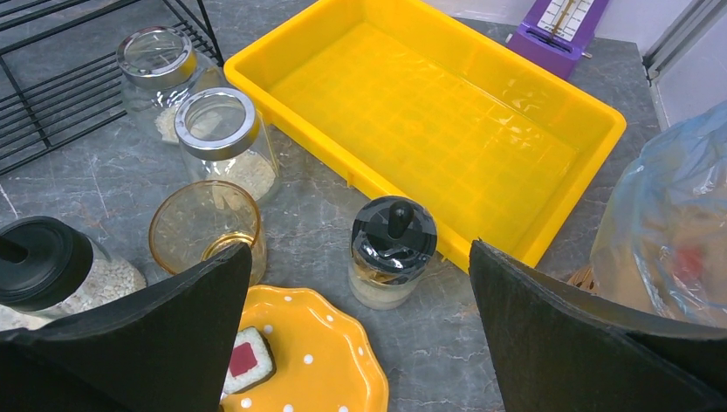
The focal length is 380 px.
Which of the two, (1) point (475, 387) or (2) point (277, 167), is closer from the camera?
(1) point (475, 387)

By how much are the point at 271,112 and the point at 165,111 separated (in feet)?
0.344

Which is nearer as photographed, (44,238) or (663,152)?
(663,152)

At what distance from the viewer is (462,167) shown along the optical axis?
1.410 ft

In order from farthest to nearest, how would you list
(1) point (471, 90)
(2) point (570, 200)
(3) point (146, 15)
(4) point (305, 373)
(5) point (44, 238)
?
(3) point (146, 15) → (1) point (471, 90) → (2) point (570, 200) → (4) point (305, 373) → (5) point (44, 238)

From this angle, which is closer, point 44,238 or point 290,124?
point 44,238

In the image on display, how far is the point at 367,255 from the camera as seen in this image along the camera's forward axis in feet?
0.866

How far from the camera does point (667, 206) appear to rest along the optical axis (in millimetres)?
172

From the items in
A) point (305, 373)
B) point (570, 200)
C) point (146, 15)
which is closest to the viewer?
point (305, 373)

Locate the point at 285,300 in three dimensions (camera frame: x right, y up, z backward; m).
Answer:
(-0.069, -0.085, -0.336)

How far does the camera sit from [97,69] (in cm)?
47.4

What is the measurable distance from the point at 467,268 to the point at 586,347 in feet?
0.933

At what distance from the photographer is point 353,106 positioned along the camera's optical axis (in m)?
0.463

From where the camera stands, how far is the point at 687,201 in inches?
6.50

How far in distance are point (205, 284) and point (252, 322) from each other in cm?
24.4

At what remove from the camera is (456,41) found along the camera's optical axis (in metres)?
0.462

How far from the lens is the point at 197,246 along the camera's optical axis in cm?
34.5

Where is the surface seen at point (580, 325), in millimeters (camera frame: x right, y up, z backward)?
(43, -23, -74)

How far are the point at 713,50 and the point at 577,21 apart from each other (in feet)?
0.732

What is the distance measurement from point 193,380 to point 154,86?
0.332 metres

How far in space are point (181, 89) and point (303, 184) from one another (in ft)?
0.495

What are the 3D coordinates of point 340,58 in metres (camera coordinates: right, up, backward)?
(-0.030, 0.197, -0.500)

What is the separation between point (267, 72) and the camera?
1.480 feet
